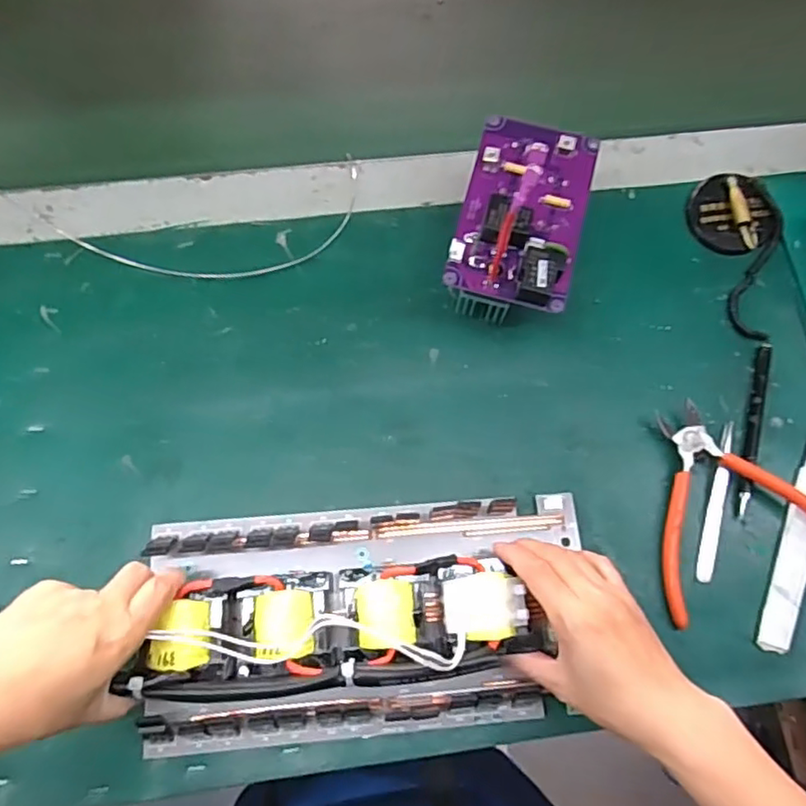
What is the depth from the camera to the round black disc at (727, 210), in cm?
50.6
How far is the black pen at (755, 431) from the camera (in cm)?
45.9
